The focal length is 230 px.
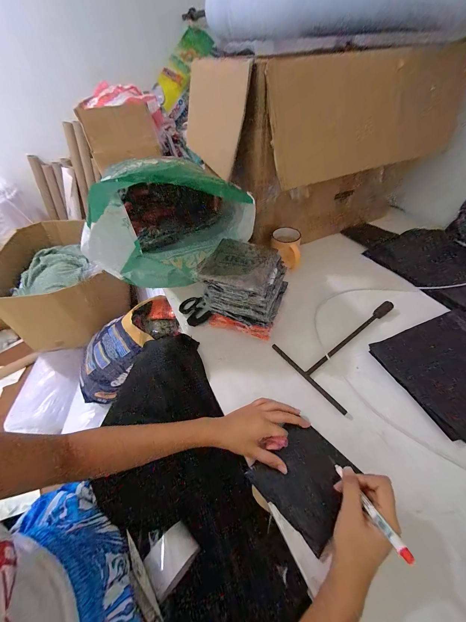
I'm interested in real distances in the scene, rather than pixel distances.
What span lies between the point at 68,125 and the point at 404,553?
2.164 meters

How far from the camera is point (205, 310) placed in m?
0.559

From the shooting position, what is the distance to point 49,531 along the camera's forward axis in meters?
0.323

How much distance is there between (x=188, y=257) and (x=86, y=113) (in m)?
0.810

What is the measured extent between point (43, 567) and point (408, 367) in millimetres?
625

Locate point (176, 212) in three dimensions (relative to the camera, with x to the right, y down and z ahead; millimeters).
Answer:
(-184, -319, 742)

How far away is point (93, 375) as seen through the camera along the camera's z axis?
1054 millimetres

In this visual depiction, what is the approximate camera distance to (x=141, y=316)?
3.317 ft

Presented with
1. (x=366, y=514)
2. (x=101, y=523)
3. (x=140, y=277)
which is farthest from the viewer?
(x=140, y=277)

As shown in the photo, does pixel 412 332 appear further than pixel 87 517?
Yes

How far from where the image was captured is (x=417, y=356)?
1.519 ft

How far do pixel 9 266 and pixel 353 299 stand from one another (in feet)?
5.502

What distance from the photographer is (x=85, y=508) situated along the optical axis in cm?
34.9

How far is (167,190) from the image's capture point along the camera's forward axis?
66.7 centimetres

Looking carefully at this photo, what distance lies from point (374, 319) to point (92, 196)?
1.998 feet

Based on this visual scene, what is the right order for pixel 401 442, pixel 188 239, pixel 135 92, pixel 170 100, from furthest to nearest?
pixel 170 100
pixel 135 92
pixel 188 239
pixel 401 442

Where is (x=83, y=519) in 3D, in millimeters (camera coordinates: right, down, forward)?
(-219, 306, 337)

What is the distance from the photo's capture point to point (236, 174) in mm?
564

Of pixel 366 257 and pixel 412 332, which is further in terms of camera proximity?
pixel 366 257

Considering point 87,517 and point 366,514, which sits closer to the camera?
point 366,514

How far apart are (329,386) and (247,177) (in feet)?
1.666

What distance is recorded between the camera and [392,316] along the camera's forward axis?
53.5cm

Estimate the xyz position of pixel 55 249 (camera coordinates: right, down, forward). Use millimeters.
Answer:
(-1012, -350, 1309)
